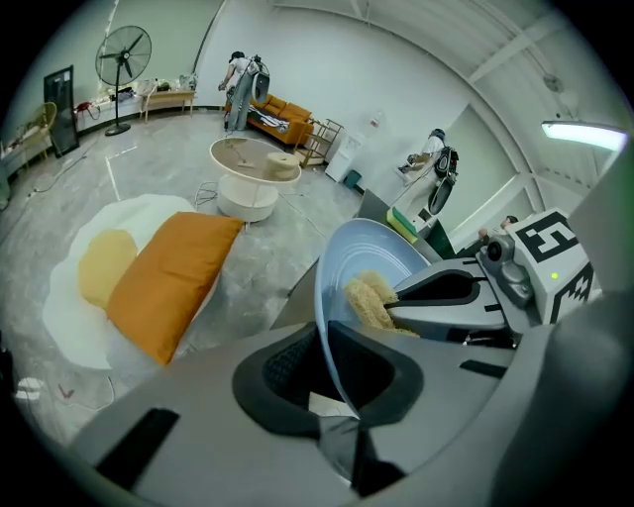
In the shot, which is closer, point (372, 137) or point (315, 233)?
point (315, 233)

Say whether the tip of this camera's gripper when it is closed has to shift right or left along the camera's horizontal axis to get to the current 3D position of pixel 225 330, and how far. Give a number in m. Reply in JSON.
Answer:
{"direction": "left", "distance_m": 0.461}

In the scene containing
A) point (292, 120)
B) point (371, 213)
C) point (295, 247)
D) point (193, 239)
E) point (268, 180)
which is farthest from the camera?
point (292, 120)

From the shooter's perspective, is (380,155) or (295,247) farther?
(380,155)

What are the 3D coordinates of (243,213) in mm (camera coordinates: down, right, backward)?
(-236, -483, -886)

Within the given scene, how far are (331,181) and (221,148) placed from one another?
1.788 metres

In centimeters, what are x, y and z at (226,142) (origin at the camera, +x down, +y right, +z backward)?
(-70.8, -60.2, -75.8)

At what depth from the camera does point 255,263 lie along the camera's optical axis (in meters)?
0.889

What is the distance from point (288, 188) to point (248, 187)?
33.92 inches

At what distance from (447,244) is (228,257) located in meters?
2.747

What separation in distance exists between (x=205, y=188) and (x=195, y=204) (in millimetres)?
209

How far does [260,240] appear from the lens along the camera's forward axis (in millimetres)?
1007

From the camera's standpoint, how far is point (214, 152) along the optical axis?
659mm

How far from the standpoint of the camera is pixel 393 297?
130mm

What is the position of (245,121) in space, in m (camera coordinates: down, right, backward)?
(-2.096, -1.188, -1.826)

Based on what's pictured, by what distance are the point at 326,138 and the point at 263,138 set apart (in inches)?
42.89

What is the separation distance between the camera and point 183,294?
31.3cm

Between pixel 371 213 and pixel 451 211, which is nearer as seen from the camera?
pixel 371 213

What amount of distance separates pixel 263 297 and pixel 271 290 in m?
0.069

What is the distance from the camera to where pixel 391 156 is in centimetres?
208.2

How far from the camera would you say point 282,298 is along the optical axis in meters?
0.857

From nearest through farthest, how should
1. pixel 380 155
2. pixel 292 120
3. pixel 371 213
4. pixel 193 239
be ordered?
pixel 371 213, pixel 193 239, pixel 292 120, pixel 380 155

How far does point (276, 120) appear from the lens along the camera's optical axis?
6.085 ft

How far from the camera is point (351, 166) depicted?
236.4 centimetres

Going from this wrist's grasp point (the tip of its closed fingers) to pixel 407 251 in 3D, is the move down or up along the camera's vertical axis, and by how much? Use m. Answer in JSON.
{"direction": "up", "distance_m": 0.052}

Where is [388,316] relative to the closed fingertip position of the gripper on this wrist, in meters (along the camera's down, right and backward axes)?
(0.007, 0.056, -0.012)

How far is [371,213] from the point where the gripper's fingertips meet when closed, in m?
0.263
